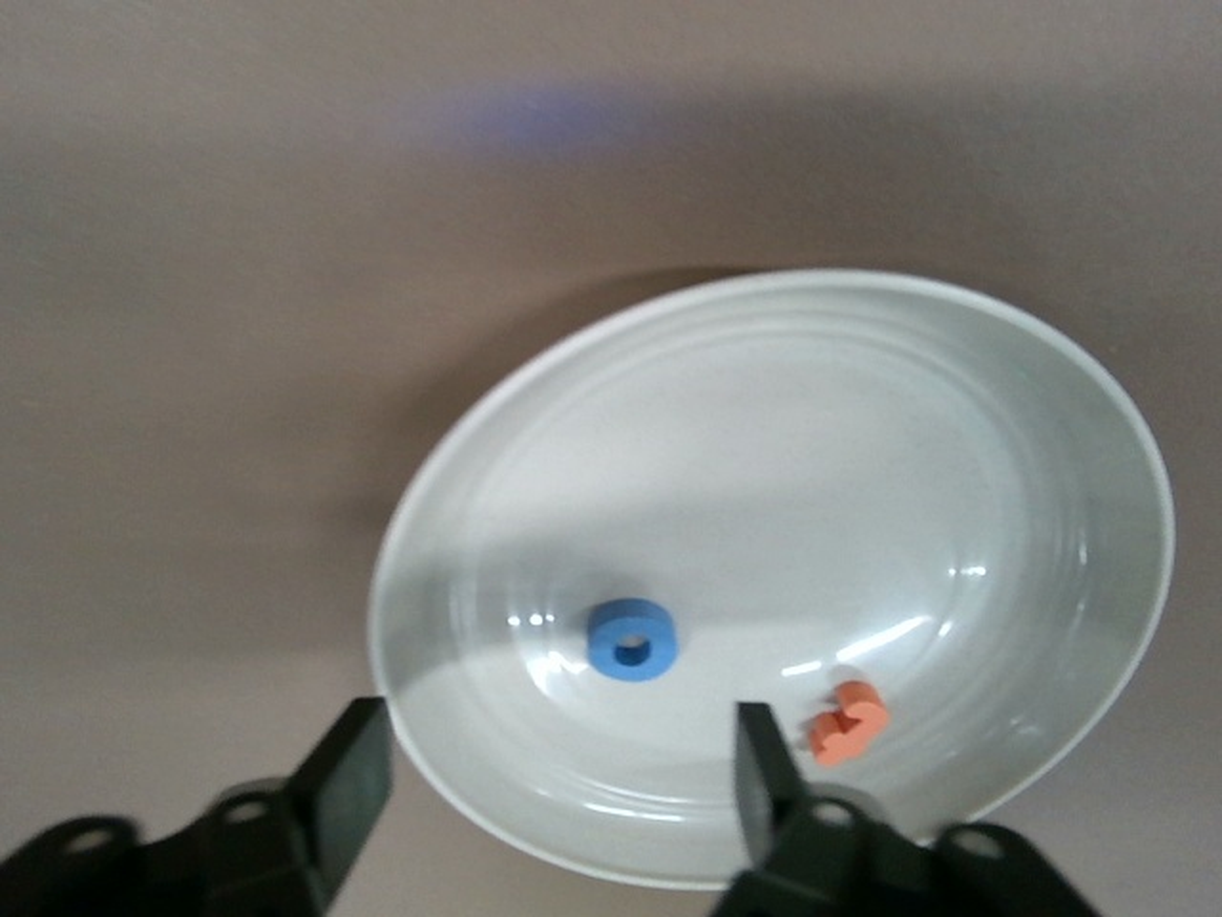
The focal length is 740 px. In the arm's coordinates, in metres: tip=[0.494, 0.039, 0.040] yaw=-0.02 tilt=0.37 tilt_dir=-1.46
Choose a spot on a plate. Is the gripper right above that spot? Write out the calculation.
Plate: at (867, 476)
Where the gripper would land: (565, 607)
Error right in the picture ≈ 0.077 m
Error up in the picture ≈ 0.038 m
Picture right, in the arm's axes = (cos(yaw), sin(yaw)) = (cos(-0.02), sin(-0.02)) = (1.000, -0.020)
Picture up, in the arm's axes = (-sin(yaw), cos(yaw)) = (0.020, 1.000)
Move = error right × picture right + error up × picture up = 0.077 × (1.000, -0.020) + 0.038 × (0.020, 1.000) = (0.078, 0.036) m
Target = tip + move = (0.494, 0.039) + (0.078, 0.036) = (0.572, 0.075) m
Distance to move = √(0.078² + 0.036²) = 0.086 m
Lined up (within 0.02 m)? 0.086 ≥ 0.02, so no
